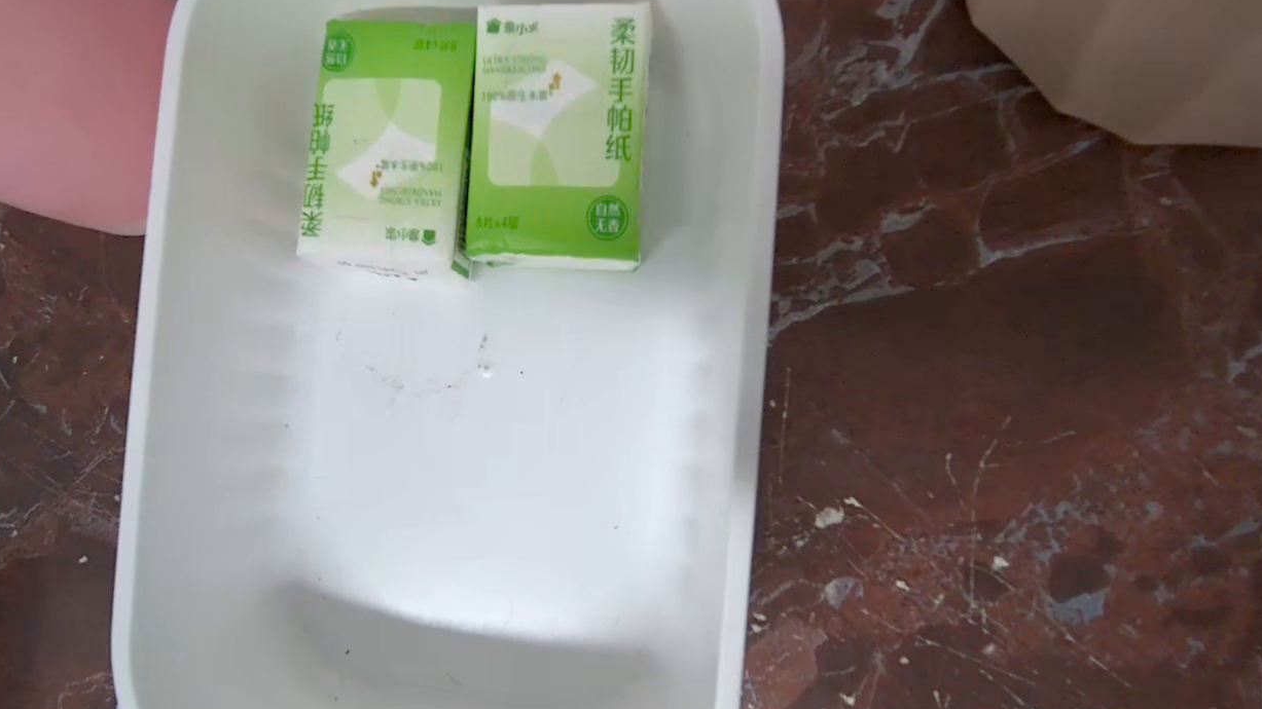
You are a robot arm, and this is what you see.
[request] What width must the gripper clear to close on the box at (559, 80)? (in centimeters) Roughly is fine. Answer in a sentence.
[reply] The width across the box at (559, 80) works out to 5 centimeters.
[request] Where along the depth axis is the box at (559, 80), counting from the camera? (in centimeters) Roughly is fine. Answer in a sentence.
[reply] In camera coordinates, the box at (559, 80) has a depth of 21 centimeters.
